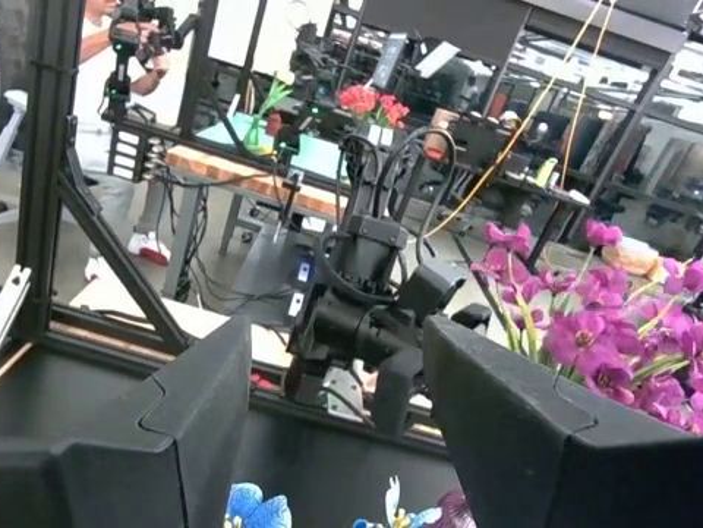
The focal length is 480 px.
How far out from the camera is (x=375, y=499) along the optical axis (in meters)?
0.549

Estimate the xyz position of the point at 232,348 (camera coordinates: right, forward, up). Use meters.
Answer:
(-0.022, 0.084, -0.015)

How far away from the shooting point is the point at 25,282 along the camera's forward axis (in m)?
0.525

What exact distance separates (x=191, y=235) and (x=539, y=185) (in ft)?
10.841

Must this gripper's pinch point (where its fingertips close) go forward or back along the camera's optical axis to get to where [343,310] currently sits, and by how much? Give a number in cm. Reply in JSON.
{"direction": "forward", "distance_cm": 33.6}

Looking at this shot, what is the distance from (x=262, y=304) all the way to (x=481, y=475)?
2089 millimetres

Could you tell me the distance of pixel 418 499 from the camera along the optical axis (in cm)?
57.3

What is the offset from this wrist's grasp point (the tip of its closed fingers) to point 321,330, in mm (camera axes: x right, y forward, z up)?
(-29, 344, -46)

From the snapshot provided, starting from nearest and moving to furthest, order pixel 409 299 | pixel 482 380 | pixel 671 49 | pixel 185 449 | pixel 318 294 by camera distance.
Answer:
pixel 185 449 < pixel 482 380 < pixel 409 299 < pixel 318 294 < pixel 671 49

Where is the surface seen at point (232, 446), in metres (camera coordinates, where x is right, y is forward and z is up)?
(-0.022, 0.085, -0.033)

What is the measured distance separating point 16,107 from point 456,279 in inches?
89.80

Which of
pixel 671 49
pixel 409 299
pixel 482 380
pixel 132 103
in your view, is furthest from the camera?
pixel 671 49

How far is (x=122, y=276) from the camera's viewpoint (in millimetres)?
542

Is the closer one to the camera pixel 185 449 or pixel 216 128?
pixel 185 449

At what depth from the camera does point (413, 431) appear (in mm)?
661

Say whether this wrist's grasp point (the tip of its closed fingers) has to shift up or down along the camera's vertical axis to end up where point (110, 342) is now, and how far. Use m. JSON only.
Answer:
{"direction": "down", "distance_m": 0.087}

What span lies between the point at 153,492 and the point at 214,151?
168.6 centimetres

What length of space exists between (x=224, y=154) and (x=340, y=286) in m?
1.301

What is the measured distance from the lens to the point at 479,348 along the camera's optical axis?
0.088 metres

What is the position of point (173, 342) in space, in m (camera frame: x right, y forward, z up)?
(-0.225, 0.580, -0.099)

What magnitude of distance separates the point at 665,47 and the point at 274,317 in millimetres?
4430

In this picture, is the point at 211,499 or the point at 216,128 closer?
the point at 211,499

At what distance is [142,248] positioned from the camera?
7.700 feet

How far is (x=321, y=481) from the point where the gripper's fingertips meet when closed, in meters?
0.490

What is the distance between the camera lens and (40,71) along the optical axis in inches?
17.70

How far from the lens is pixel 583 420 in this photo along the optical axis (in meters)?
0.065

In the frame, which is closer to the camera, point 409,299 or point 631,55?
point 409,299
